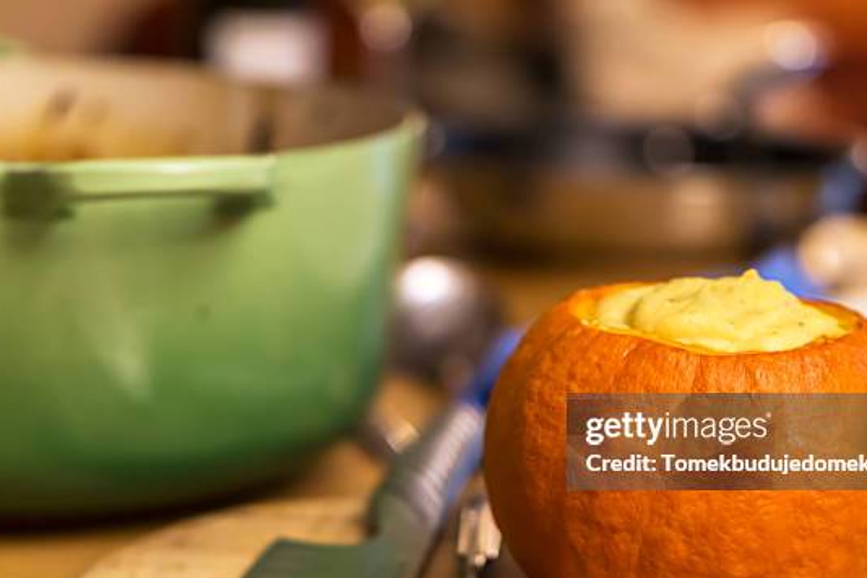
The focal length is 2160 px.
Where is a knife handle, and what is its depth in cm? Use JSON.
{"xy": [440, 455], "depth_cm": 87.0}
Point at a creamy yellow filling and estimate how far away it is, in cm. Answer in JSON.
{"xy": [720, 315], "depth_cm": 69.2}
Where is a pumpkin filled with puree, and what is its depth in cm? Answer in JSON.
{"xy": [692, 531], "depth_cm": 67.7}
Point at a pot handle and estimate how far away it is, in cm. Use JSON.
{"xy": [129, 181], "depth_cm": 76.3}
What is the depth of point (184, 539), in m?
0.801
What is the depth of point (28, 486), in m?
0.817
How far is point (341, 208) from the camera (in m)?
0.855
